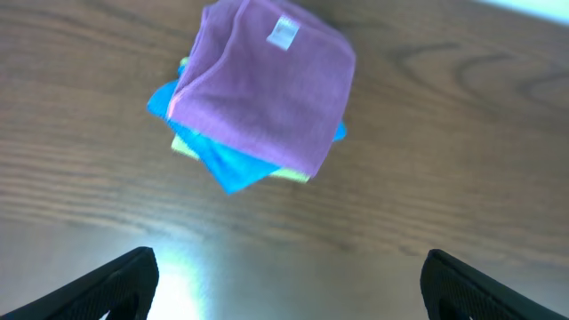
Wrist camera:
[request] How far are you from the blue cloth near (237, 169)? Measure from the fingertips.
[reply] approx 18.5 cm
[request] what's the side-to-side gap from the fingers to the lilac cloth near (261, 94)
[reply] 2.2 cm to the left, approximately.
[request] Tell me the gap between the fingertips and the small white tag.
[reply] I'd put it at 22.2 cm.
[request] Homework: in the wrist camera image, how far above or below the gripper axis is the lilac cloth near (261, 94)?
[reply] Looks like 1.2 cm up.
[request] What is the depth gap between the gripper fingertips and the lilac cloth near (261, 94), along the approach direction only?
[reply] Around 18.3 cm to go.
